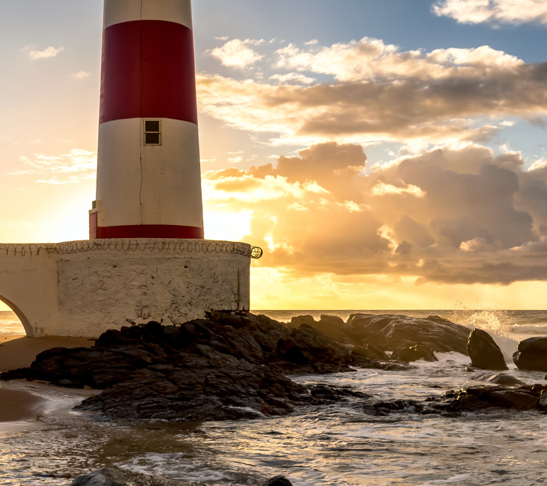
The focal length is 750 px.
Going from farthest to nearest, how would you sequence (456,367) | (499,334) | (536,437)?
(499,334)
(456,367)
(536,437)

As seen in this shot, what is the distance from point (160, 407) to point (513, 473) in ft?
20.6

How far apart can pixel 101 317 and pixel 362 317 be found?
14.4m

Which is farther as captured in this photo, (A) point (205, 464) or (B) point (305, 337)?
(B) point (305, 337)

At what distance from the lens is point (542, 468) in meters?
8.55

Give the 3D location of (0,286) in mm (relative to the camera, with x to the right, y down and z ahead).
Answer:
(-6777, 1081, 19615)

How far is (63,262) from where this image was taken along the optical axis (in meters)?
19.7

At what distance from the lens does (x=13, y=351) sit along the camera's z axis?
18.7 metres

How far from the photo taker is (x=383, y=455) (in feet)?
31.0

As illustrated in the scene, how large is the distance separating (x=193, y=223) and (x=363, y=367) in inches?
243

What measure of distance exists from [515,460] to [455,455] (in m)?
0.74

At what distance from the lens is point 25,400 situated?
1314cm

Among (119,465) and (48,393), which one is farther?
(48,393)

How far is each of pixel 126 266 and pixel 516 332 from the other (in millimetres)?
28470

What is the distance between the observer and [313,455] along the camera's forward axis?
945cm

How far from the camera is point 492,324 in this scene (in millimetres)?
43672

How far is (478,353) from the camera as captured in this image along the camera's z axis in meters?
21.9

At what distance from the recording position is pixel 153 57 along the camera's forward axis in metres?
19.9

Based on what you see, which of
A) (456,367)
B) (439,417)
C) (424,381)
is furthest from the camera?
(456,367)

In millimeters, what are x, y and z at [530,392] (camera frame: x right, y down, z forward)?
(4942, 2891, 14098)

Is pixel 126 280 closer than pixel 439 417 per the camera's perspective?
No

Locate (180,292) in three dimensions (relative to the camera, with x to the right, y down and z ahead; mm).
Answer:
(-2298, 1233, 19259)

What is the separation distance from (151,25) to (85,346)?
27.6 ft
